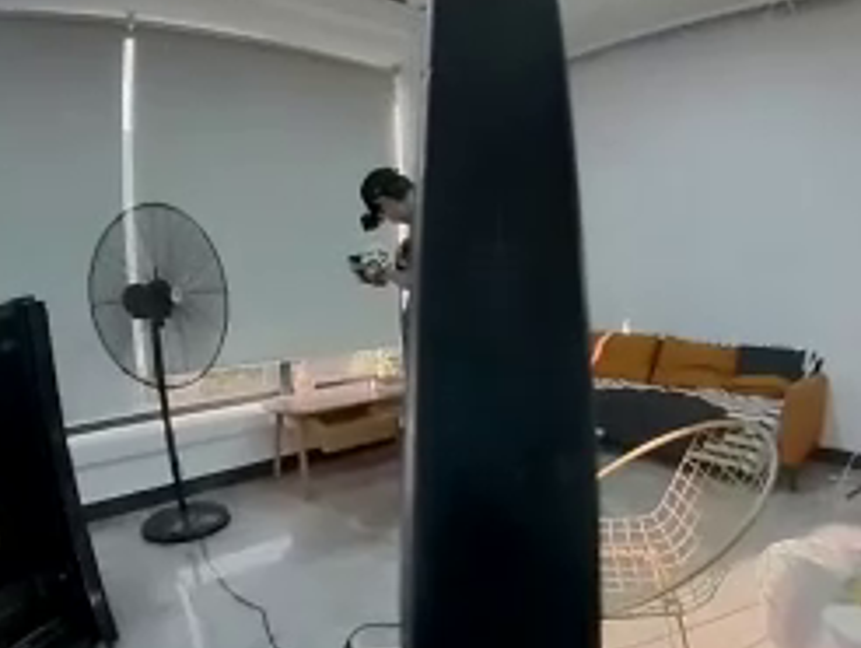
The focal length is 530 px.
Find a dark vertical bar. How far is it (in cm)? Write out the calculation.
Pixel: (505, 593)
Edge pixels: (407, 483), (593, 483)
Size in the image = 593 - 407 = 186 px
Real size ≈ 2.7 cm
Distance = focal length · real size / size in the image = 530 · 2.7 / 186 = 7.7 cm
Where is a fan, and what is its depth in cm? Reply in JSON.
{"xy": [155, 271], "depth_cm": 200.6}
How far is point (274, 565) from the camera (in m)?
1.908
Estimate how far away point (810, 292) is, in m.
2.618
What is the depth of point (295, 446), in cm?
290.3
